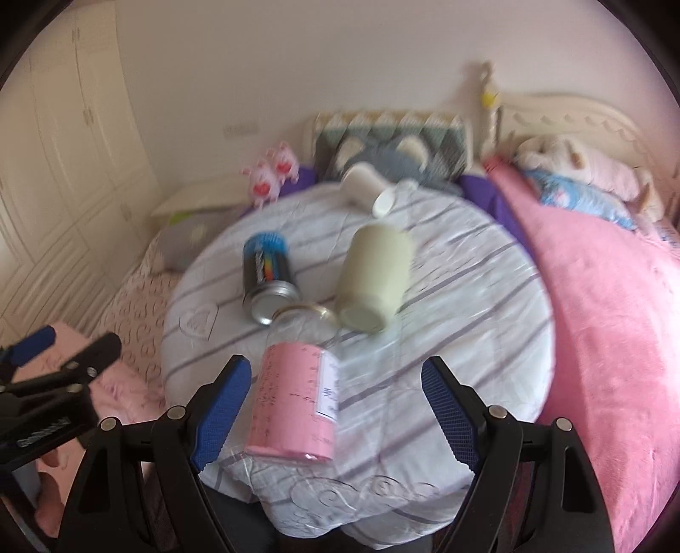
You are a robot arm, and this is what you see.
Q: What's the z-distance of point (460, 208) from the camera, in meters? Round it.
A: 0.43 m
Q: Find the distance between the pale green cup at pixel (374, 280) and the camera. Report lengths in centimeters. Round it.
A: 25 cm
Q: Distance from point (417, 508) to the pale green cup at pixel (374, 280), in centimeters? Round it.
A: 27 cm
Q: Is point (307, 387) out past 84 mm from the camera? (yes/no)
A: yes
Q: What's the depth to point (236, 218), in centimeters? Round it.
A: 107 cm
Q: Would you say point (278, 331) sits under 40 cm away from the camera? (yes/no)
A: yes
